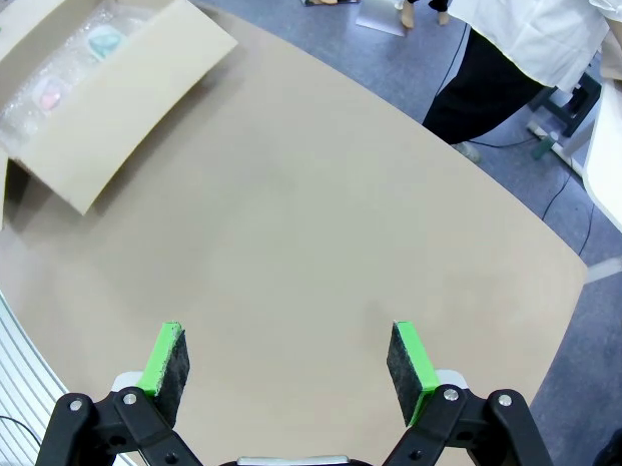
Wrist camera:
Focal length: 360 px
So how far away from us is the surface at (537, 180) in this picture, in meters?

1.488 meters from the camera.

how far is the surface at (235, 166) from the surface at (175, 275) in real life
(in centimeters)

The distance is about 15.5 centimeters.

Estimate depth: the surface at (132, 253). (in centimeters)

41.9 centimeters or so.

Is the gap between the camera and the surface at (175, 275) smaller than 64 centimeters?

yes

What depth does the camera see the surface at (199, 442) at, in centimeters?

Its depth is about 35.3 centimeters.

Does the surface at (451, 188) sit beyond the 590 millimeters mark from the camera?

no

